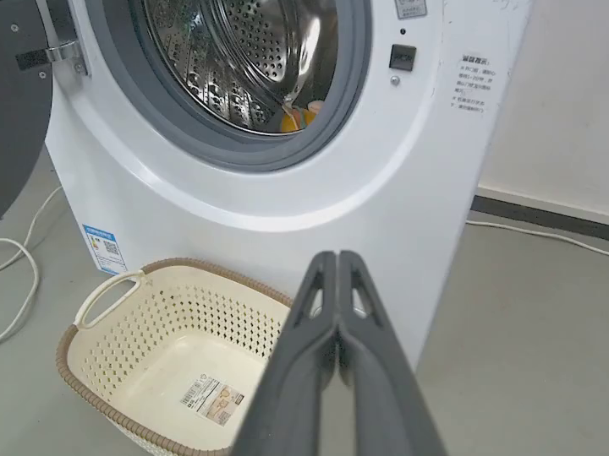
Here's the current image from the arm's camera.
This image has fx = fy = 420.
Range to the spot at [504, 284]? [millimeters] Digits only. 820
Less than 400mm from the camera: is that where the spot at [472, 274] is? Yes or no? no
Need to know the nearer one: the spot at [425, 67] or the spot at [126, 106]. spot at [425, 67]
